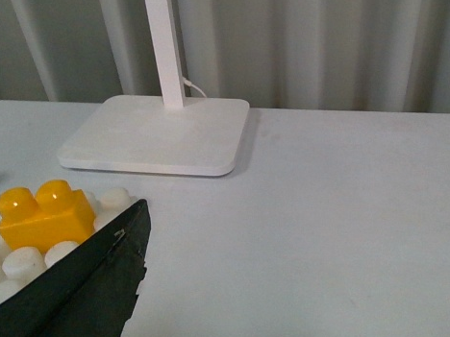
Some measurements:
**how far should the hand go to the side and up or down to be in front of the yellow block
A: 17.5 centimeters to the left, 13.8 centimeters down
B: 17.5 centimeters to the left, 13.8 centimeters up
C: 17.5 centimeters to the right, 13.8 centimeters down
D: 17.5 centimeters to the right, 13.8 centimeters up**
A

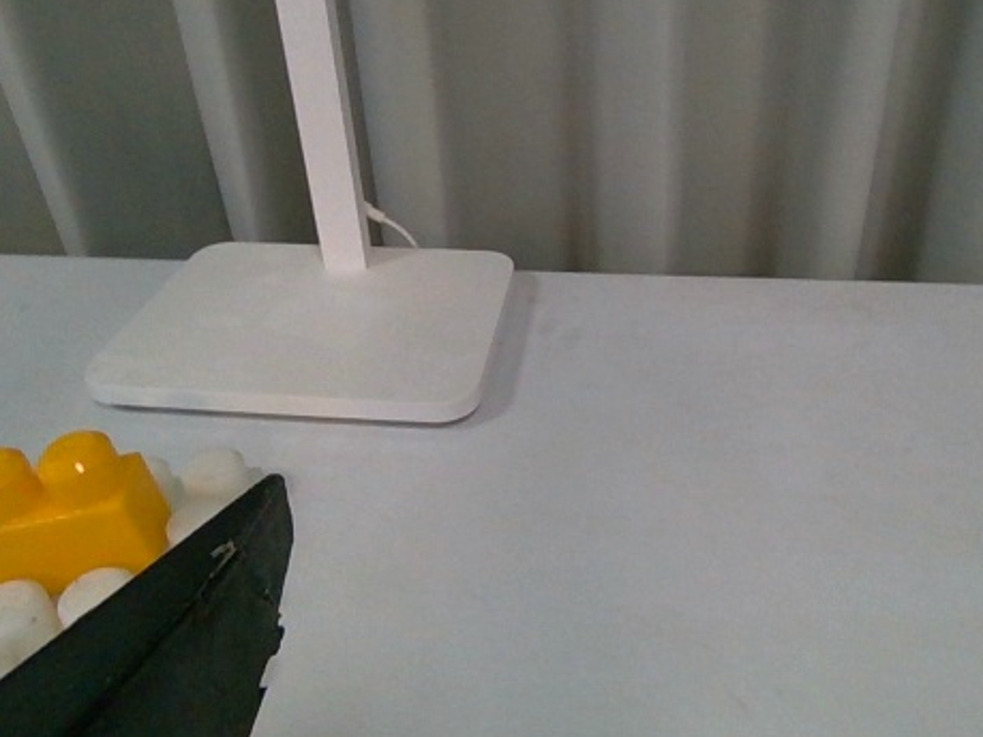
**how far should the hand go to the side and up or down to be in front of the yellow block
A: 16.8 centimeters to the right, 13.7 centimeters up
B: 16.8 centimeters to the left, 13.7 centimeters up
C: 16.8 centimeters to the left, 13.7 centimeters down
D: 16.8 centimeters to the right, 13.7 centimeters down**
C

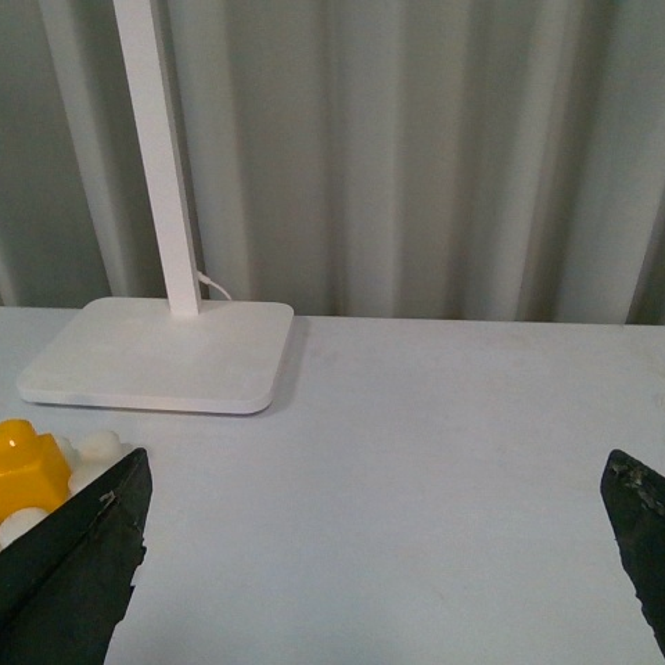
**how far should the hand go to the side and up or down to be in front of the yellow block
A: 16.9 centimeters to the right, 13.6 centimeters up
B: 16.9 centimeters to the left, 13.6 centimeters down
C: 16.9 centimeters to the right, 13.6 centimeters down
D: 16.9 centimeters to the left, 13.6 centimeters up**
B

